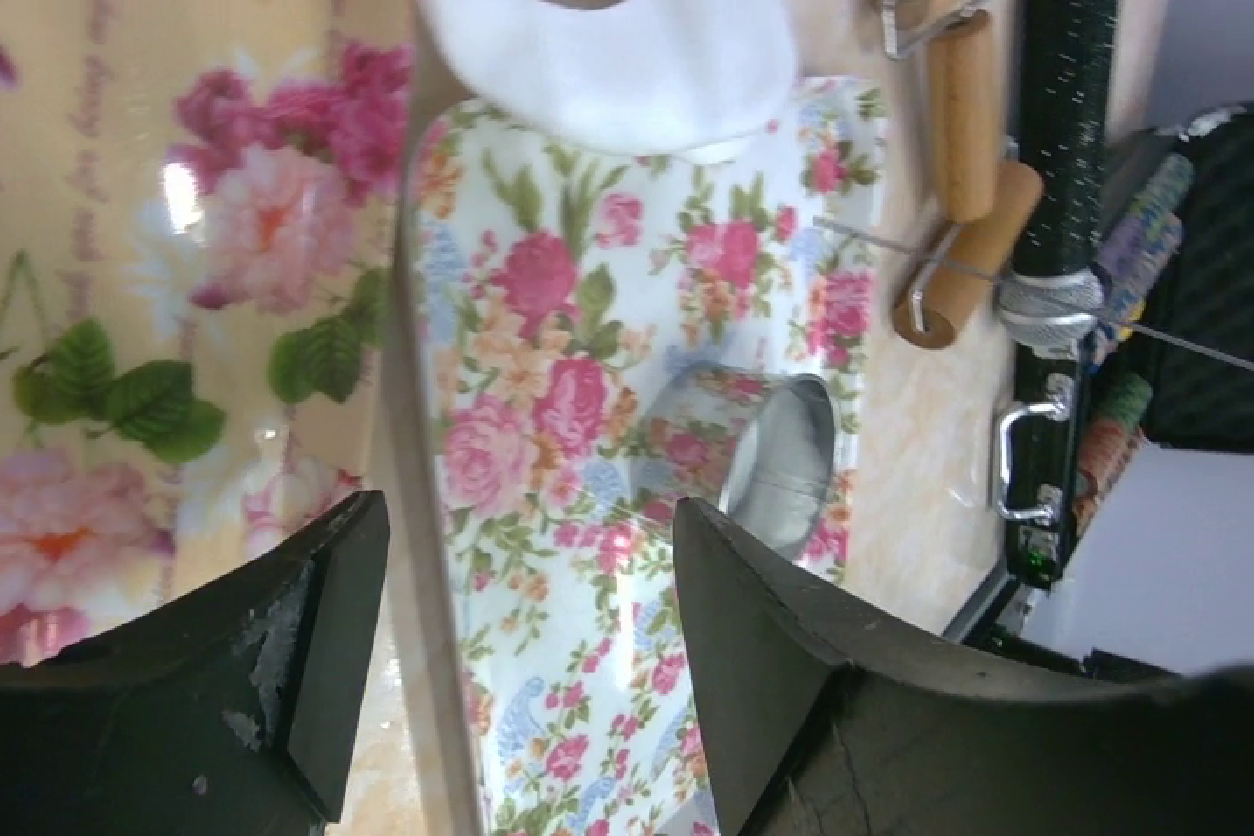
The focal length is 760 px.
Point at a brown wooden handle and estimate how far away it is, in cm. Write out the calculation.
Position in the image: (968, 114)
Endpoints: (932, 118), (1003, 114)
Size in the image = √((1003 − 932)² + (118 − 114)²) = 71 px
Actual size ≈ 2.9 cm
Depth = focal length × actual size / size in the image = 760 × 2.9 / 71 = 31.0 cm
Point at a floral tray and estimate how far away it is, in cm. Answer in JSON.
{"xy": [613, 270], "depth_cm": 21.9}
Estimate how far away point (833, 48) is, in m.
0.275
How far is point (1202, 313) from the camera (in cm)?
60.9
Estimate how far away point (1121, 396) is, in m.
0.618
